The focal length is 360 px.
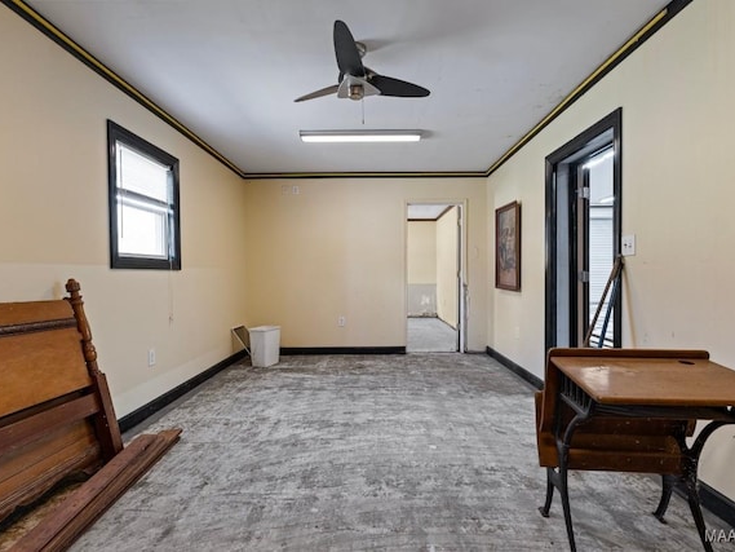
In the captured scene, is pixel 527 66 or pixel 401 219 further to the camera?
pixel 401 219

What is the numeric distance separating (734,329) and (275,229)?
465cm

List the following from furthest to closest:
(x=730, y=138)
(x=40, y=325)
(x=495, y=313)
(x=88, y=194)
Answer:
(x=495, y=313) > (x=88, y=194) > (x=40, y=325) > (x=730, y=138)

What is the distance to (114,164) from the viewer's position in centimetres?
255

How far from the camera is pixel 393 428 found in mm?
2584

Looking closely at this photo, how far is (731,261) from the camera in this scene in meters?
1.54

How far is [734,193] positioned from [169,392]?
156 inches

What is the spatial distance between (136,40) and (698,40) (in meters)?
3.04

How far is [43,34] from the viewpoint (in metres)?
2.02

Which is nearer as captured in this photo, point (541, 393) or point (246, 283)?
point (541, 393)

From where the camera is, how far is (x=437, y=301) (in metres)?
8.76

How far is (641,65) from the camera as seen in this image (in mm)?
2052

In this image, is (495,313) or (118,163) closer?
(118,163)

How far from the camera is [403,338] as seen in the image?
16.4 ft

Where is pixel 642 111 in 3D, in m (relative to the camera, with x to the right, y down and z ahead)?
(1.62, -0.96, 2.06)

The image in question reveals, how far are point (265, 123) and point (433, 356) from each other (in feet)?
11.4

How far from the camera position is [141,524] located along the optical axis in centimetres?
164

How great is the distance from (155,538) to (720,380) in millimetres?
2293

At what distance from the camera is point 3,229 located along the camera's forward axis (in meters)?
1.81

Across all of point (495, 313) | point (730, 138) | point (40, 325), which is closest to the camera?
point (730, 138)

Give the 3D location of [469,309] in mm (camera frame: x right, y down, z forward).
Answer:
(1440, 475, 4971)

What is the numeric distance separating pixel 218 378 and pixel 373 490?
2649 mm

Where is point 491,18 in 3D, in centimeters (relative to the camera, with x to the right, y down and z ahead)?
(69, -142, 195)
